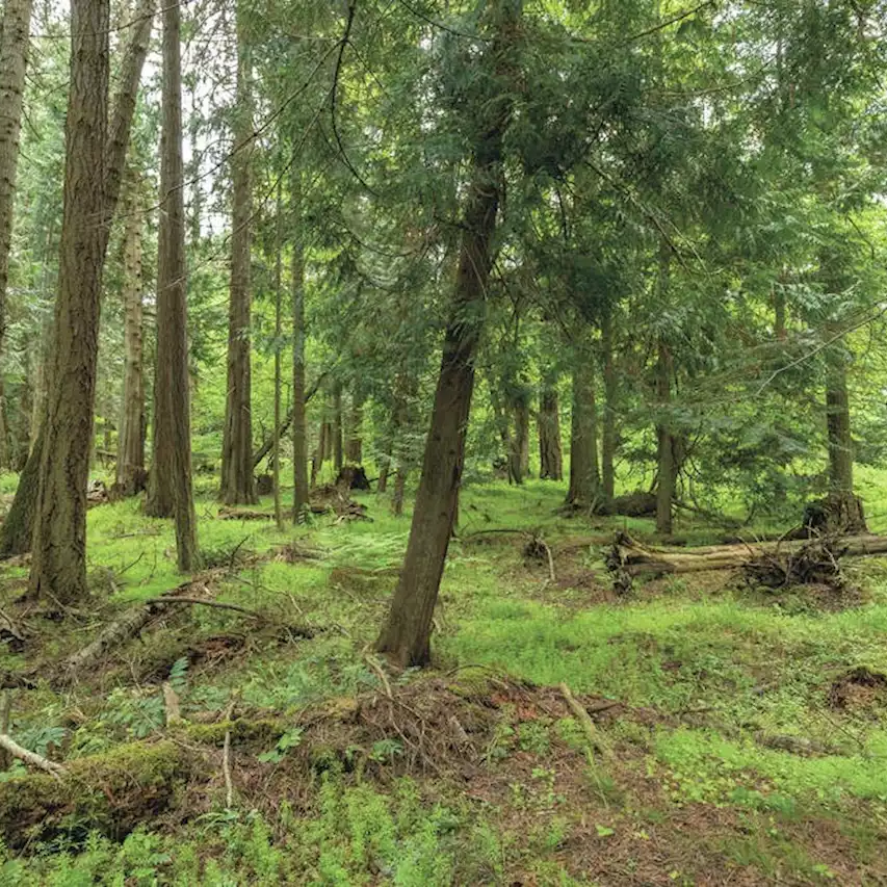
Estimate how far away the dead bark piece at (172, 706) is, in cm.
411.3
